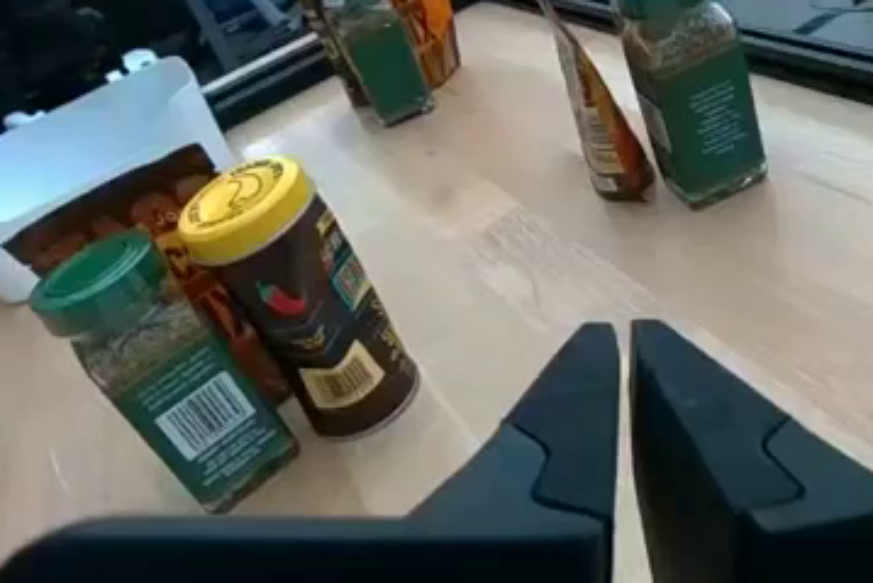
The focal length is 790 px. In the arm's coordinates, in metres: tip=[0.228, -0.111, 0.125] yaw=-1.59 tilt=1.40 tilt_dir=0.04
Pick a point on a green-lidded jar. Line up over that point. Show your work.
Green-lidded jar: pixel (108, 306)
Going straight down, the gripper lands: below the image
Gap right in the image ≈ -0.175 m
Gap up in the image ≈ 0.125 m
Image right, in the arm's axes = (cos(yaw), sin(yaw)) = (cos(-1.59), sin(-1.59)) = (-0.019, -1.000)
Image up, in the arm's axes = (-sin(yaw), cos(yaw)) = (1.000, -0.019)
Move = gap right × image right + gap up × image up = -0.175 × (-0.019, -1.000) + 0.125 × (1.000, -0.019) = (0.128, 0.173) m
New position = tip + move = (0.228, -0.111) + (0.128, 0.173) = (0.356, 0.062) m
Distance to move = √(0.128² + 0.173²) = 0.215 m
Lined up already (within 0.02 m)? 0.215 ≥ 0.02, so no
